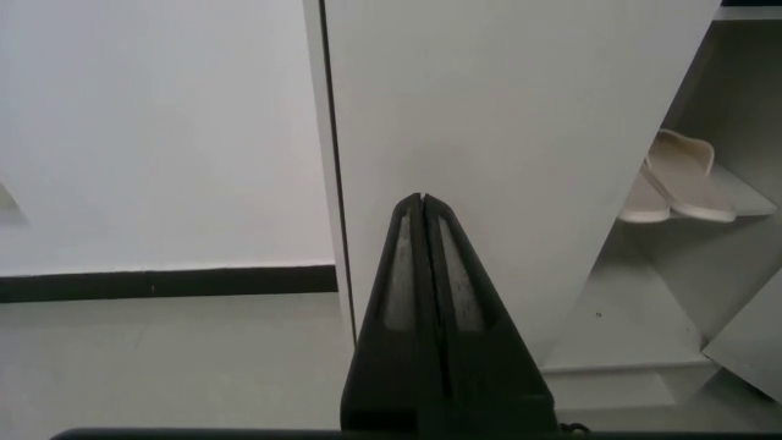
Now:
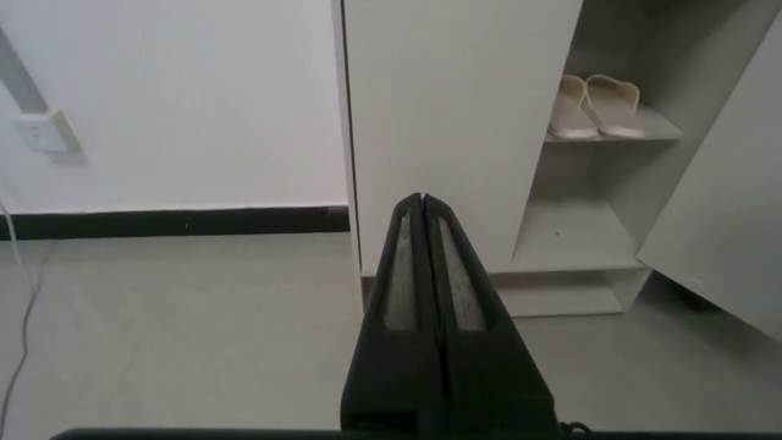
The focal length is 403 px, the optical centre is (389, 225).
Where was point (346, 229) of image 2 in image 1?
[340, 291]
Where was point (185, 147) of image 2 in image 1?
[142, 203]
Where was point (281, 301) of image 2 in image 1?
[260, 389]
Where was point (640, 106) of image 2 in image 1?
[714, 168]
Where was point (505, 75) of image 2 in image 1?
[560, 159]
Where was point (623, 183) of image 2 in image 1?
[681, 253]
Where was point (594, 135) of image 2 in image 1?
[666, 217]
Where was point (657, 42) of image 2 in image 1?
[738, 84]
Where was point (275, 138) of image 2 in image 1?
[252, 193]
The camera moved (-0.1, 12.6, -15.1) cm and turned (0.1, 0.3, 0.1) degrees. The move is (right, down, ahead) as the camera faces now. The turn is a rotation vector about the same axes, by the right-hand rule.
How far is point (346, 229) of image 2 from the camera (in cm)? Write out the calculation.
Same point in image 1: (340, 291)
Lens distortion: small
With the camera's turn undone = (340, 291) rotated by (-0.1, -0.3, -0.1) degrees = (338, 292)
Shift in y = 292 − 229 = 63 px
Pixels from centre = 292 − 225 = 67 px
Depth = (focal length × move down − pixels from centre × move ahead) ÷ shift = (403 × 12.6 − 67 × (-15.1)) ÷ 63 = (5077.8 − (-1011.7)) ÷ 63 = 6089.5 ÷ 63 = 96.7 cm
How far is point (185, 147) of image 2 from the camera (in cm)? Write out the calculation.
Same point in image 1: (142, 203)
Lens distortion: small
With the camera's turn undone = (142, 203) rotated by (-0.1, -0.3, -0.1) degrees = (139, 204)
Shift in y = 204 − 147 = 57 px
Pixels from centre = 204 − 225 = -21 px
Depth = (focal length × move down − pixels from centre × move ahead) ÷ shift = (403 × 12.6 − (-21) × (-15.1)) ÷ 57 = (5077.8 − 317.1) ÷ 57 = 4760.7 ÷ 57 = 83.5 cm
